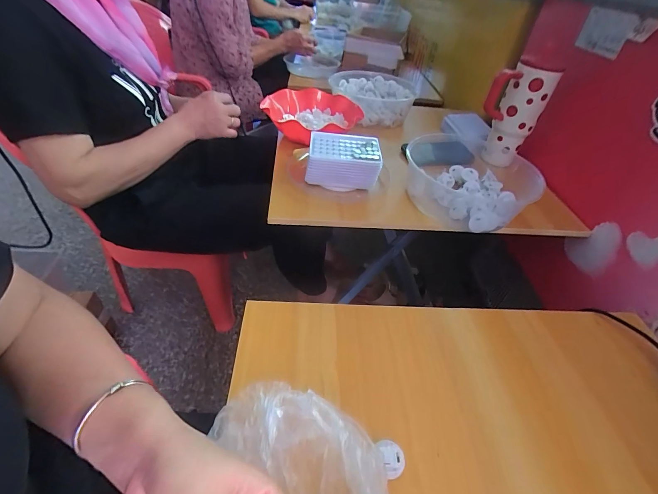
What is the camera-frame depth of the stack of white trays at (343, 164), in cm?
60.3
